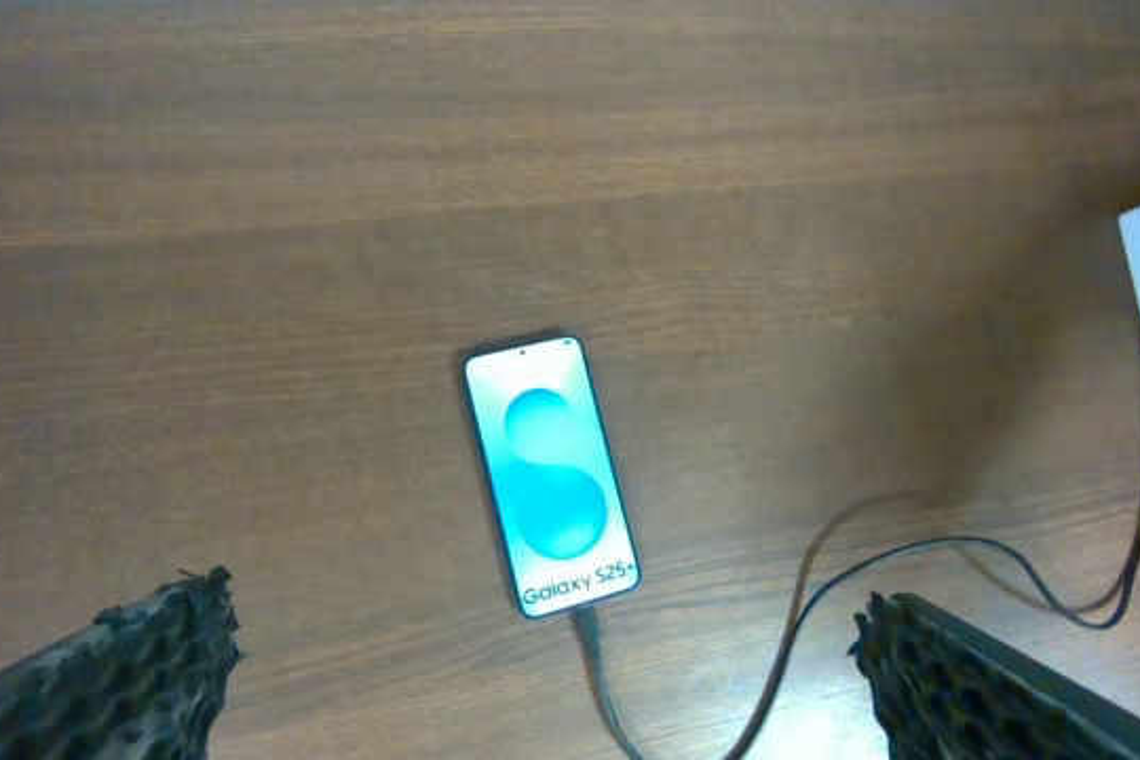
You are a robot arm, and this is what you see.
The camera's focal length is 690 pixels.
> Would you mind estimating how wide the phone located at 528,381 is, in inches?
Best guess: 2.9 inches.
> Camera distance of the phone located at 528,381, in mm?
Somewhere near 413 millimetres.
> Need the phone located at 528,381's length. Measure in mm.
Roughly 158 millimetres.
